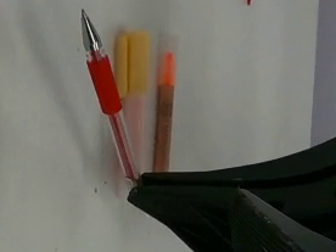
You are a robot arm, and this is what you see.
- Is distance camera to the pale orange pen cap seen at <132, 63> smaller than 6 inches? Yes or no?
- no
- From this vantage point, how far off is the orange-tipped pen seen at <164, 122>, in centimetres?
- 37.1 centimetres
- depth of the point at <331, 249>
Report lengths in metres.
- 0.101 metres
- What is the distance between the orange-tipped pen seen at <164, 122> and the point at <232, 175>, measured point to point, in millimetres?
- 120 millimetres
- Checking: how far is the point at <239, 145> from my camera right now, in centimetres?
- 53.2 centimetres
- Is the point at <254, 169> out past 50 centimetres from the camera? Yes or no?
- no
